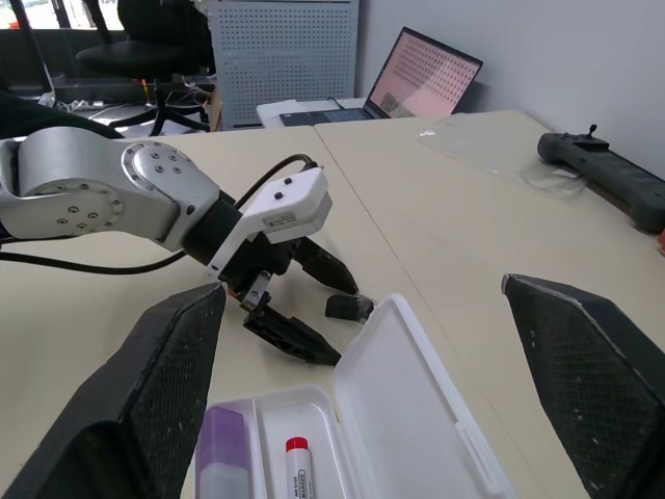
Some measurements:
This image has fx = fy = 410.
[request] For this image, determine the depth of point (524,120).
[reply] 74.3 centimeters or so.
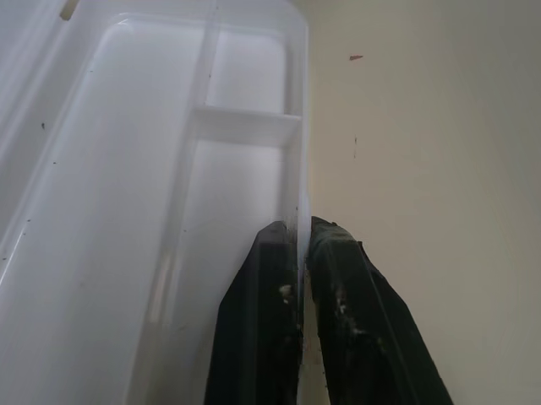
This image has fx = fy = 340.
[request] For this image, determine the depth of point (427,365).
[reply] 5.8 centimeters or so.
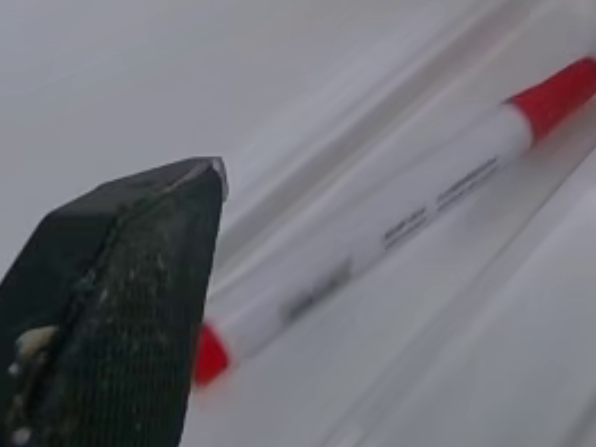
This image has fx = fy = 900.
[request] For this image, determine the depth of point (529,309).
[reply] 20.1 centimeters or so.
